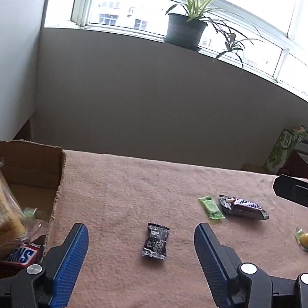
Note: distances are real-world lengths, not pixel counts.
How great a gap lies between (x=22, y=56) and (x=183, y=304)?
67.9 centimetres

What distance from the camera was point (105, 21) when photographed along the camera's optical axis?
123.0 centimetres

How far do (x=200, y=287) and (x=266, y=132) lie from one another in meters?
0.921

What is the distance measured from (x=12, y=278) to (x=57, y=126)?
78.7 centimetres

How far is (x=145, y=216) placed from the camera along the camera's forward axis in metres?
0.269

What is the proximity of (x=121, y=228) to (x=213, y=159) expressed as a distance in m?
0.796

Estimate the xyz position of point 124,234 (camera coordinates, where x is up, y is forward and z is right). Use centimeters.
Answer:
(-9.4, 23.7, -3.4)

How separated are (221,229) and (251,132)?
2.499 ft

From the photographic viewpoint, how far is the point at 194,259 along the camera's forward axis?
0.230 meters

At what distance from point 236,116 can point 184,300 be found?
0.818 m

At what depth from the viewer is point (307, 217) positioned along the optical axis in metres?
0.359

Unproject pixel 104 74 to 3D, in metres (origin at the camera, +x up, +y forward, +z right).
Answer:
(0.279, 0.694, -0.167)

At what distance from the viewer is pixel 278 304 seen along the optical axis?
0.184 ft

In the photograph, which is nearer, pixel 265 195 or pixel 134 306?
pixel 134 306

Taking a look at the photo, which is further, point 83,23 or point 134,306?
point 83,23

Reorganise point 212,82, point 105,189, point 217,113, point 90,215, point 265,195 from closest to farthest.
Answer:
point 90,215 → point 105,189 → point 265,195 → point 212,82 → point 217,113

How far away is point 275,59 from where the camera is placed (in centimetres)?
151.2

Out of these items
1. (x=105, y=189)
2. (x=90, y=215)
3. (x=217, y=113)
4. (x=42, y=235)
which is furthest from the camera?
(x=217, y=113)

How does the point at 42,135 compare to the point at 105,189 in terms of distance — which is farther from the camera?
the point at 42,135

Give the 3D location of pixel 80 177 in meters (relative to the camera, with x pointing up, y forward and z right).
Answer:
(-0.033, 0.295, -0.106)

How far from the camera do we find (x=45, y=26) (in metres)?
0.561

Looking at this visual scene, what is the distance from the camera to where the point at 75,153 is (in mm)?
339

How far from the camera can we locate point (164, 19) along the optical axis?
1.279 meters
